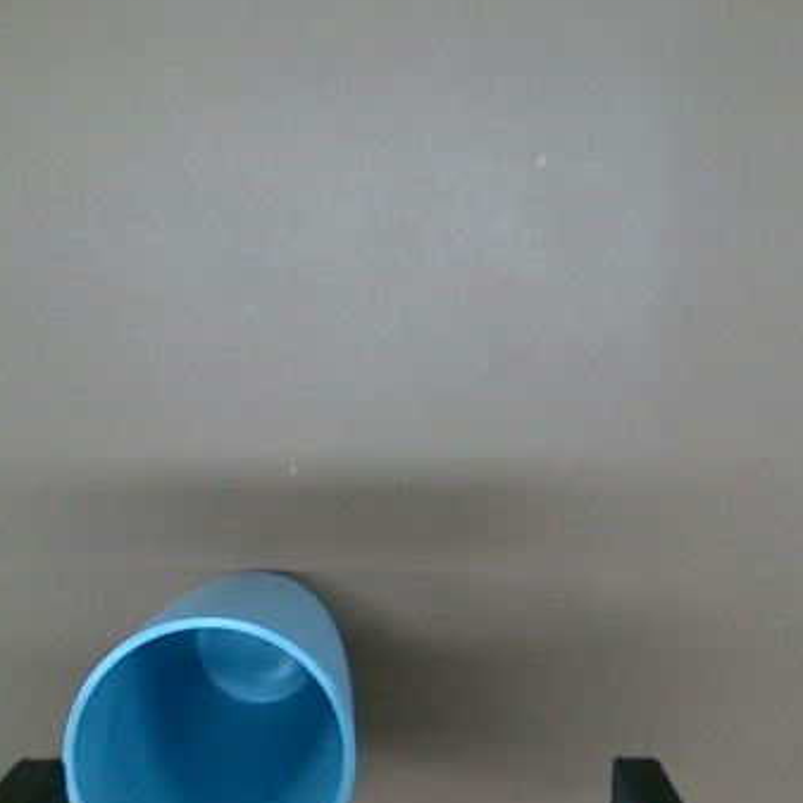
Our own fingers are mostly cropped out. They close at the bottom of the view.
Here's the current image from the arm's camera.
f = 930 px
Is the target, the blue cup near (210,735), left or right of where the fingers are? left
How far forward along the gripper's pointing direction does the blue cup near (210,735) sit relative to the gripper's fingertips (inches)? 6.5 in
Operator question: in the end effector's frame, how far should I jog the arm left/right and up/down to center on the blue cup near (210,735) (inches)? 2.3 in to the left and 2.5 in down
